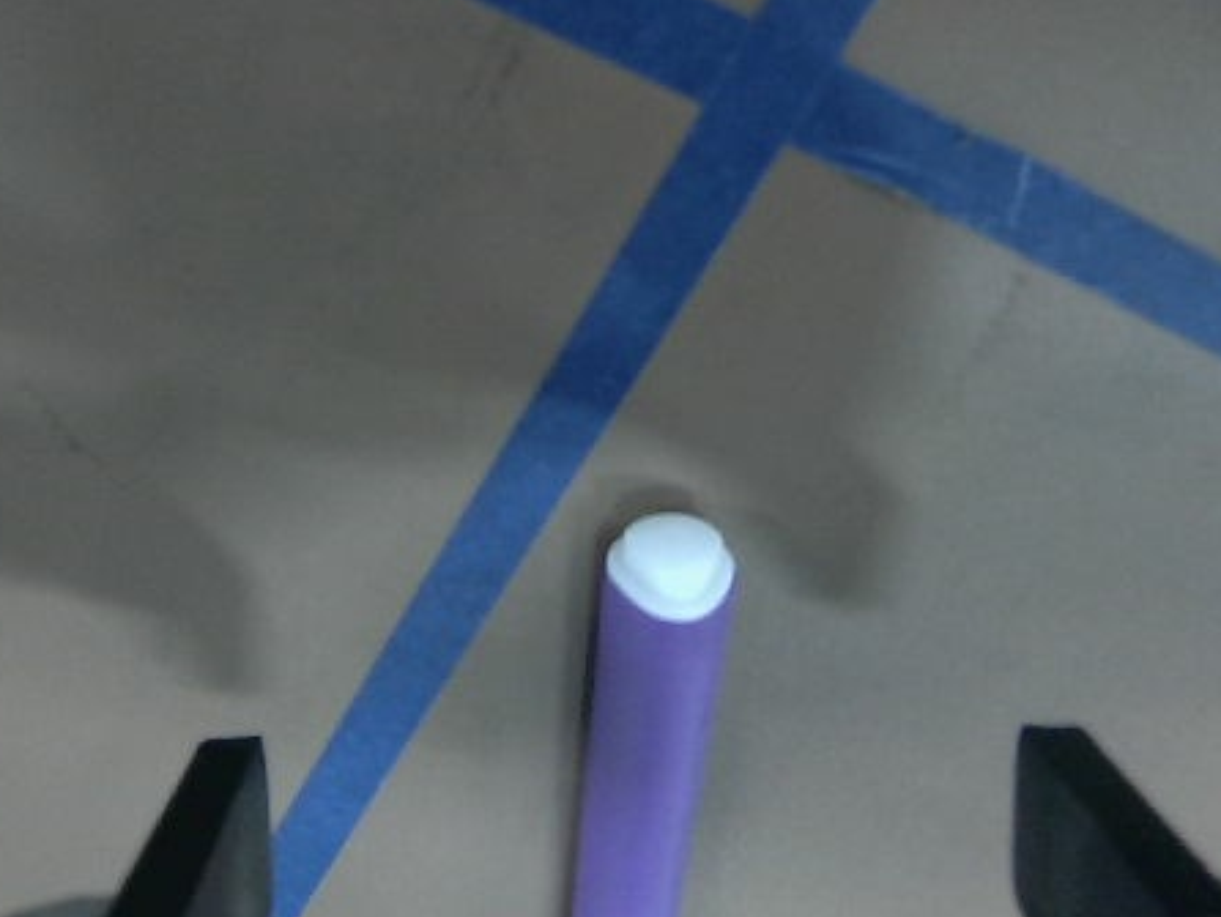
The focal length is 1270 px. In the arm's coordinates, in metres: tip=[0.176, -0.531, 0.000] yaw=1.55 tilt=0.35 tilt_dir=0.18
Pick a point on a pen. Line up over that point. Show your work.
Pen: pixel (644, 740)
Going straight down, the gripper lands at: (632, 752)
Gap right in the image: about 0.002 m
Gap up in the image: about 0.002 m
Image right, in the arm's axes = (cos(yaw), sin(yaw)) = (cos(1.55), sin(1.55)) = (0.021, 1.000)
Image up, in the arm's axes = (-sin(yaw), cos(yaw)) = (-1.000, 0.021)
Move = gap right * image right + gap up * image up = 0.002 * (0.021, 1.000) + 0.002 * (-1.000, 0.021) = (-0.002, 0.002) m
New position = tip + move = (0.176, -0.531) + (-0.002, 0.002) = (0.174, -0.529) m
Length of the move = sqrt((-0.002)^2 + 0.002^2) = 0.003 m
Already lined up (within 0.02 m)? 0.003 < 0.02, so yes
